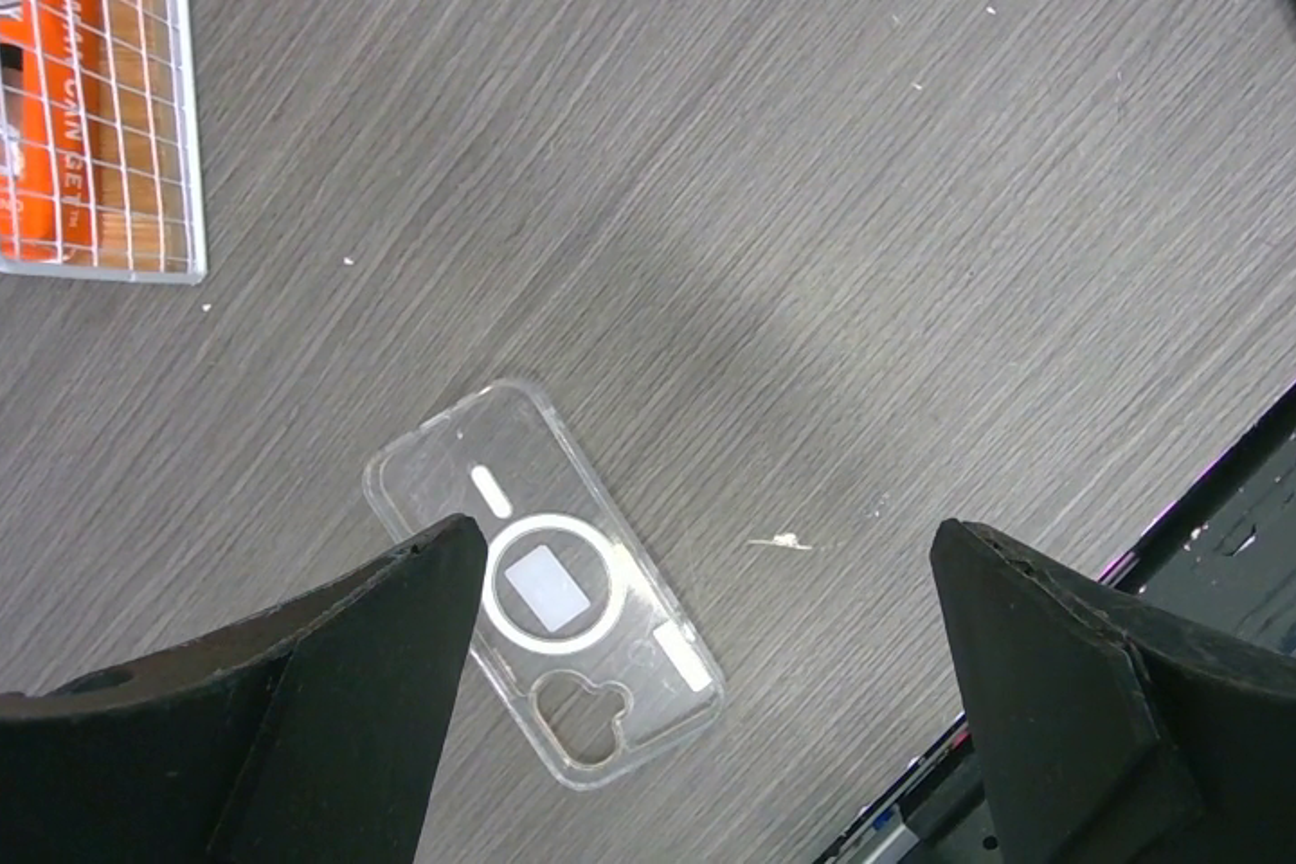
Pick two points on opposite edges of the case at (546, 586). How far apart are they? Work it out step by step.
Real size: about 15.4 cm
Edge pixels: (437, 416), (654, 754)
Size in the image = sqrt((654 - 437)^2 + (754 - 416)^2) = 402 px
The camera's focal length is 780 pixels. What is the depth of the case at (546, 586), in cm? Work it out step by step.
Distance = focal length * real size / size in the image = 780 * 15.4 / 402 = 29.9 cm
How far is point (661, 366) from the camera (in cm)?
28.3
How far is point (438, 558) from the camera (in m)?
0.122
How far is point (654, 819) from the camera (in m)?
0.311
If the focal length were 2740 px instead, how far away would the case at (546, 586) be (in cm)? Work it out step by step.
Distance = focal length * real size / size in the image = 2740 * 15.4 / 402 = 105.0 cm
